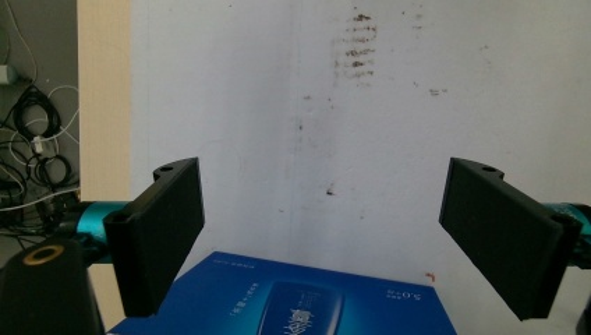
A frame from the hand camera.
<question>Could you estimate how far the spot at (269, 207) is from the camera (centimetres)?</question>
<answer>33.8 centimetres</answer>
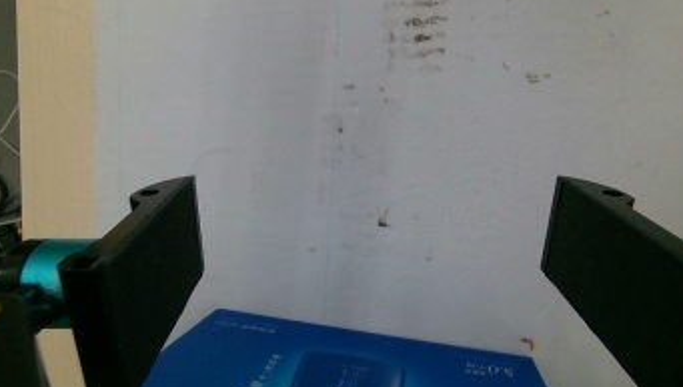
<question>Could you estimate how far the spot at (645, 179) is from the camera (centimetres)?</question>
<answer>29.2 centimetres</answer>
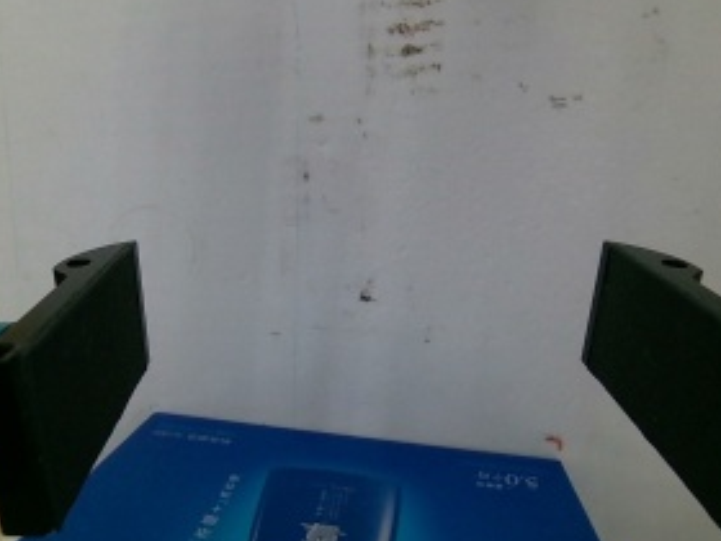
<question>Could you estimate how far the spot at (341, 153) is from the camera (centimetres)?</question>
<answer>30.7 centimetres</answer>
